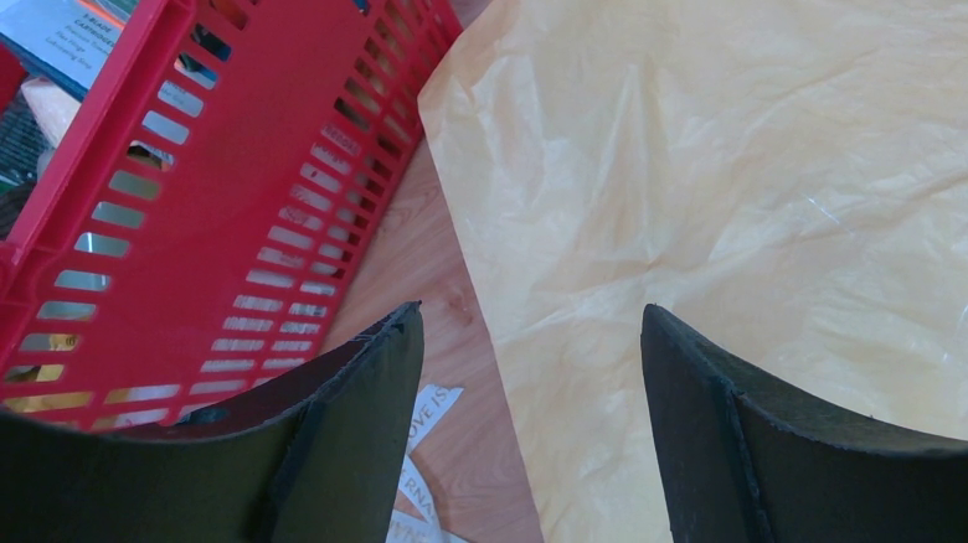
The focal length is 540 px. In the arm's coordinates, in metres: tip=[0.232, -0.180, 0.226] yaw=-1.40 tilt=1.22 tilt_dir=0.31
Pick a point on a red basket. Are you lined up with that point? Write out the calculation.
Red basket: pixel (184, 248)
Where the gripper would land, going straight down: (649, 373)
Error right in the image ≈ -0.218 m
Error up in the image ≈ 0.056 m
Image right, in the arm's axes = (cos(yaw), sin(yaw)) = (cos(-1.40), sin(-1.40)) = (0.170, -0.985)
Image up, in the arm's axes = (-sin(yaw), cos(yaw)) = (0.985, 0.170)
Move = error right × image right + error up × image up = -0.218 × (0.170, -0.985) + 0.056 × (0.985, 0.170) = (0.018, 0.224) m
New position = tip + move = (0.232, -0.180) + (0.018, 0.224) = (0.250, 0.044) m
Length of the move = √(0.018² + 0.224²) = 0.225 m
Lined up (within 0.02 m)? 0.225 ≥ 0.02, so no
